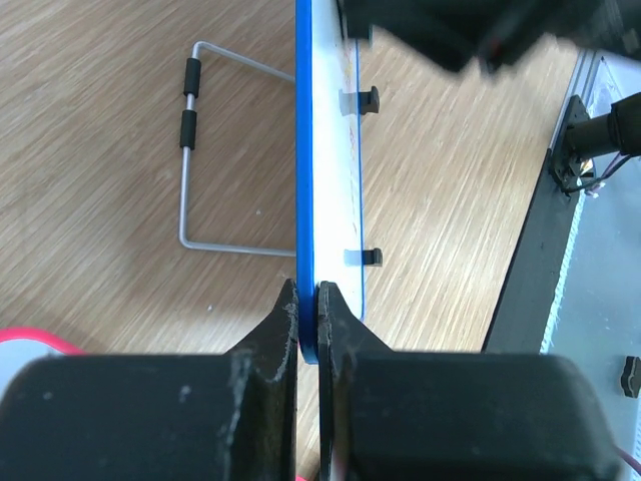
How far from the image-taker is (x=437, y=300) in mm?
422

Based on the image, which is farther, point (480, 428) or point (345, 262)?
point (345, 262)

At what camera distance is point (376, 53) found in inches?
16.07

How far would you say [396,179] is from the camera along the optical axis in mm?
405

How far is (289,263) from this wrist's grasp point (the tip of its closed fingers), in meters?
0.171

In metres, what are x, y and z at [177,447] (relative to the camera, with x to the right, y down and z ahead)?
(-0.011, 0.016, 0.030)

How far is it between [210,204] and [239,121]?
7.2cm

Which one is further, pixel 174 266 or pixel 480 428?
pixel 174 266

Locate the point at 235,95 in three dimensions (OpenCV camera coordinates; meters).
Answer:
(-0.067, -0.115, 0.307)

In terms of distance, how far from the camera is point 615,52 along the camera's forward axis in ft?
0.651

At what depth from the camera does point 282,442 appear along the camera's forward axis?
6.3cm

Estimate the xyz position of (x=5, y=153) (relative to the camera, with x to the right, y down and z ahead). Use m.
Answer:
(-0.178, -0.050, 0.218)

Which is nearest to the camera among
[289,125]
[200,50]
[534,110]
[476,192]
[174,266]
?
[174,266]

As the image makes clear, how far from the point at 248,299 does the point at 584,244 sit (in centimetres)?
61.2

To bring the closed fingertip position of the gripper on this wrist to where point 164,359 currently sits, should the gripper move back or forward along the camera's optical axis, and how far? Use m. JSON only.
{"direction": "back", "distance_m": 0.115}

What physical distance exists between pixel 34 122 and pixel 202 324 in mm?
160

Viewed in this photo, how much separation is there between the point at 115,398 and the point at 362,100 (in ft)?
1.154

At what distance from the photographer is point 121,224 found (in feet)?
0.818

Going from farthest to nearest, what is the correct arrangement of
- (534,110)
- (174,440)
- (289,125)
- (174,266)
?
(534,110), (289,125), (174,266), (174,440)

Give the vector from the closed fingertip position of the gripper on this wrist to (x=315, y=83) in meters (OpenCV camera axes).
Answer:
(0.001, -0.079, 0.001)

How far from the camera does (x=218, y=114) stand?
29.7cm

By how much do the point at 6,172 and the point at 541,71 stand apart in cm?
72.6

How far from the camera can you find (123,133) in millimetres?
256

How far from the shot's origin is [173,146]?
27.5 centimetres

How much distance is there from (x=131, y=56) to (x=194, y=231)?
0.126m

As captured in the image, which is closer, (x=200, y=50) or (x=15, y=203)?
(x=15, y=203)

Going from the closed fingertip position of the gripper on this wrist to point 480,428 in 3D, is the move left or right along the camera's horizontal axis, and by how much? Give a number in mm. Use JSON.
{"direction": "right", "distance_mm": 16}
